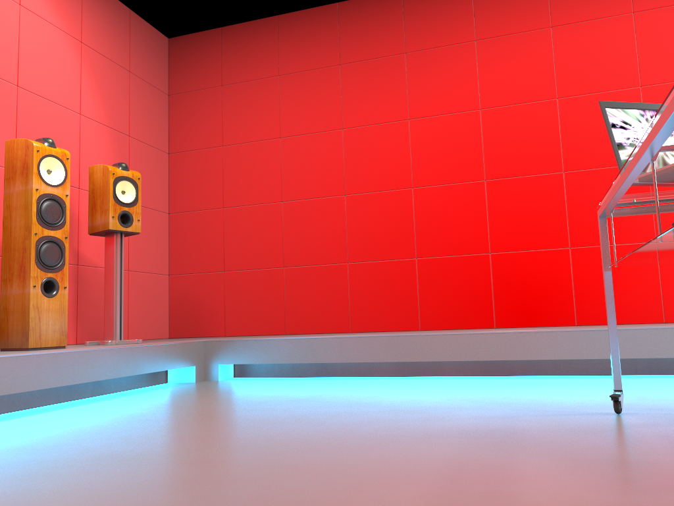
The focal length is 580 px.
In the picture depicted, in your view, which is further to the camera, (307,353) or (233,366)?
(233,366)

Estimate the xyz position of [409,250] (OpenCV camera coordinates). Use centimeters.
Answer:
(50, -2, 409)

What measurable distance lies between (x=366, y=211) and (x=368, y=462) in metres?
2.95

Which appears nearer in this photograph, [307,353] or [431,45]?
[307,353]

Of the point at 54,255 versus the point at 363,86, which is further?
the point at 363,86

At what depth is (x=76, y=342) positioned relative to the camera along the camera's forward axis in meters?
3.67

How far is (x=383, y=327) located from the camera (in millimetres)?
4091

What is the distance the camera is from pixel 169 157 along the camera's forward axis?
4789 millimetres

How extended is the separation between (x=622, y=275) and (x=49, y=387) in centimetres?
325

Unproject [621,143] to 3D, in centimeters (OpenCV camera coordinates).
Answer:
(85, -33, 175)

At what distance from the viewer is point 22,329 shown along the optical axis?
2.73 metres

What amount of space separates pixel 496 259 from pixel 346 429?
7.86 feet

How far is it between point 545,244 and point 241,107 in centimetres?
252

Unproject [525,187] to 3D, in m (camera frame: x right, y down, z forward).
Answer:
(1.25, -0.44, 3.88)

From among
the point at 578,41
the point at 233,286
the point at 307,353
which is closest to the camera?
the point at 307,353

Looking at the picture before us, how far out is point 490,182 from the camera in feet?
13.0

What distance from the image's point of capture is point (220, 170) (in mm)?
4626

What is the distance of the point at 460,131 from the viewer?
4059 mm

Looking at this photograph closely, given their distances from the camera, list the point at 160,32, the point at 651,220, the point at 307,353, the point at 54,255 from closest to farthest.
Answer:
the point at 54,255 → the point at 307,353 → the point at 651,220 → the point at 160,32

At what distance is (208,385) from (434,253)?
173 cm

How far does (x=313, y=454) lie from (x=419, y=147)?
301cm

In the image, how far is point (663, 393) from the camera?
2.33 m

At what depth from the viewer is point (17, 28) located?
3406 millimetres
